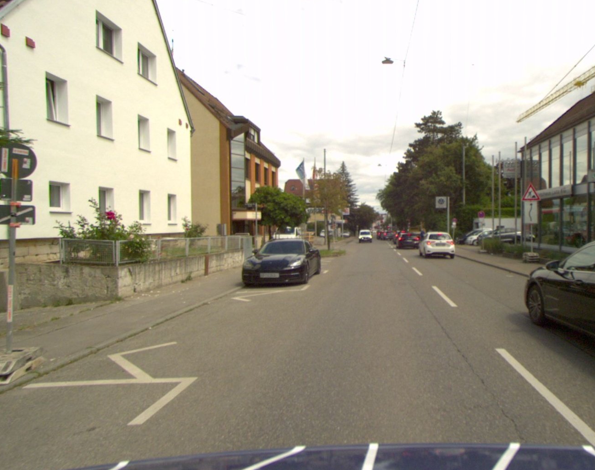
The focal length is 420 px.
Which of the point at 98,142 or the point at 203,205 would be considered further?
the point at 203,205

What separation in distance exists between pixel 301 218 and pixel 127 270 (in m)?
18.4

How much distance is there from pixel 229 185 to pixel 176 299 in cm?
1531

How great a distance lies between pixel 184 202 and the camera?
65.4 ft

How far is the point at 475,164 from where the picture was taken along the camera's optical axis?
4866 centimetres

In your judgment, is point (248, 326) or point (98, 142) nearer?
point (248, 326)

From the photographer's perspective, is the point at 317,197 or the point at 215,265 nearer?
the point at 215,265

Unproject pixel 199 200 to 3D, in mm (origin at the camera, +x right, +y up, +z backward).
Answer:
(-5439, 2018, -26425)

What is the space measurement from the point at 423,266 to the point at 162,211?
1070cm

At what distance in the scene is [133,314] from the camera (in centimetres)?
967

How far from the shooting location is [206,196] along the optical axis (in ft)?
86.5

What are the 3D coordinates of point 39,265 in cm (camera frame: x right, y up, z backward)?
(-652, -79, -1242)

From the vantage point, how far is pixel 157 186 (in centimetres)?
1769

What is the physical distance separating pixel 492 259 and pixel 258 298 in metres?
11.0

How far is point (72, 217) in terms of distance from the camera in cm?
1322

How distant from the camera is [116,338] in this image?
763 cm

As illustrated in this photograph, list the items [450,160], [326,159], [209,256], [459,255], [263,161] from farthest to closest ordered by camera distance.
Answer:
[450,160] → [326,159] → [263,161] → [459,255] → [209,256]

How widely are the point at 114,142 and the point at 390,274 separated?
10102 millimetres

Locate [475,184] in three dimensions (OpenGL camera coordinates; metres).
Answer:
(22.52, 6.28, -48.96)

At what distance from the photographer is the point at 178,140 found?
19336 mm

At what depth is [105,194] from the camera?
15.0 m

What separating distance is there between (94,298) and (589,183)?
19343 mm

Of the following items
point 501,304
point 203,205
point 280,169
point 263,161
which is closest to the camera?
point 501,304
